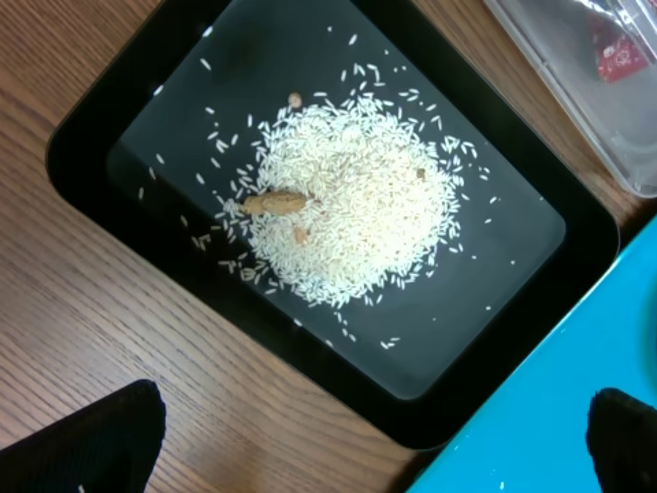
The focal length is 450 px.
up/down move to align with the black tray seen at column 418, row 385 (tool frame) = 14.7 centimetres down
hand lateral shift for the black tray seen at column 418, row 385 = 2.8 centimetres right
